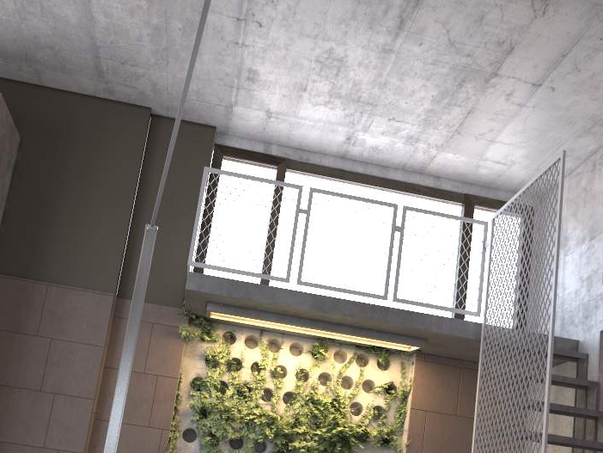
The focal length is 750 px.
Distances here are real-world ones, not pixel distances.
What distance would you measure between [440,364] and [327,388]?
3.83ft

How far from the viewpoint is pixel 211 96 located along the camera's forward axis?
7596 mm

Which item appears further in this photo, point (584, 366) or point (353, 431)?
point (353, 431)

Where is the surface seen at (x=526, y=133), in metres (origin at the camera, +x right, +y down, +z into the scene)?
(2.14, -0.86, 7.43)

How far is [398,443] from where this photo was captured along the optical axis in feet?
23.8

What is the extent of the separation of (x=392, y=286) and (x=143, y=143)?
2913mm

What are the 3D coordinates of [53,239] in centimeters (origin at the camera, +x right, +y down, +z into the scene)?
(-237, 13, 728)

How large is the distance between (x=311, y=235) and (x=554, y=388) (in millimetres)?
2898

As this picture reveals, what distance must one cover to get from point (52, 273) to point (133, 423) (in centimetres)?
161

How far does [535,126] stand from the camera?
24.0 ft

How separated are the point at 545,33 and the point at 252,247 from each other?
3.37m

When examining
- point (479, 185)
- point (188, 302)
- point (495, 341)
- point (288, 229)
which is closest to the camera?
point (495, 341)

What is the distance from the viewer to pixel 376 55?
21.8 ft

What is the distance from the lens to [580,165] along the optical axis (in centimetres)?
783

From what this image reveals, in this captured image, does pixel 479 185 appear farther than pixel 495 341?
Yes

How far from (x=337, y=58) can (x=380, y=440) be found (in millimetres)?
3597

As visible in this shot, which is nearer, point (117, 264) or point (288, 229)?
point (117, 264)

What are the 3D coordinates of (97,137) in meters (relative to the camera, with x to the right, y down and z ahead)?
(-2.02, -0.85, 7.73)

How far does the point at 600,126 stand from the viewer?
716 centimetres

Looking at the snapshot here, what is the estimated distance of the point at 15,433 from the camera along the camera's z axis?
656cm

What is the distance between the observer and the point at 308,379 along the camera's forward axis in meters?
7.42

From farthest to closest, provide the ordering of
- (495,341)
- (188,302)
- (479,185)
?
(479,185)
(188,302)
(495,341)

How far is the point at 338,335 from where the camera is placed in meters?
7.28
